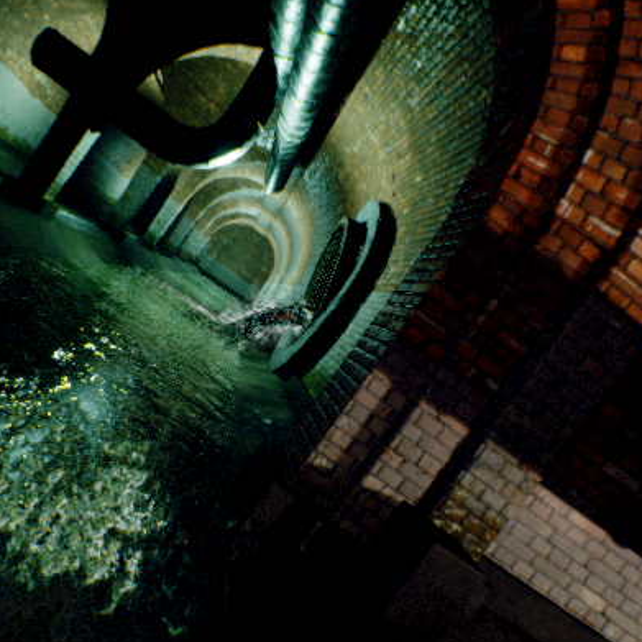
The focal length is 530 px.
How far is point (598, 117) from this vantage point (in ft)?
9.97

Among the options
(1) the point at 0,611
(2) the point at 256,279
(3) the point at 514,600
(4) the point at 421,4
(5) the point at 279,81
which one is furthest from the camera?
(2) the point at 256,279

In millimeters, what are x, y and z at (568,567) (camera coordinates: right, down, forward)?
(1548, 1560, 3340)

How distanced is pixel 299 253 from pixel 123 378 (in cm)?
1629

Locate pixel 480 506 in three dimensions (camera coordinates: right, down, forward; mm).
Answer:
(897, 1066, 3012)

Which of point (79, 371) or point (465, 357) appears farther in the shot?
point (79, 371)

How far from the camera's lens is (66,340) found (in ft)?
15.7

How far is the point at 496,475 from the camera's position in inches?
118

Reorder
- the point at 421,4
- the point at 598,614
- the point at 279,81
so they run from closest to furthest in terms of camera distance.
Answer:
the point at 598,614, the point at 421,4, the point at 279,81

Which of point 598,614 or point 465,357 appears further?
point 598,614

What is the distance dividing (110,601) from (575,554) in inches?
111

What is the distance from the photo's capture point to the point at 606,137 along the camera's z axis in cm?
303

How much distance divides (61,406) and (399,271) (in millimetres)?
4455

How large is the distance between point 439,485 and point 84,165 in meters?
22.8

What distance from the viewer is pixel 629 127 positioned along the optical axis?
9.96 ft

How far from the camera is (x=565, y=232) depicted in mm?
3050

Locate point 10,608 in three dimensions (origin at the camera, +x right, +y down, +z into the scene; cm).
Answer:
(-113, 104, 178)

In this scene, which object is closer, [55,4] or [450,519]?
[450,519]

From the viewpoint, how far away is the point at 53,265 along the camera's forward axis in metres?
6.57

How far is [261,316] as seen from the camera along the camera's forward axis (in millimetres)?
21828

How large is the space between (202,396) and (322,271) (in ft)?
15.1

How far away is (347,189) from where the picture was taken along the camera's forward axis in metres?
11.6

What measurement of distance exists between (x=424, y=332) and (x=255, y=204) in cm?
2359
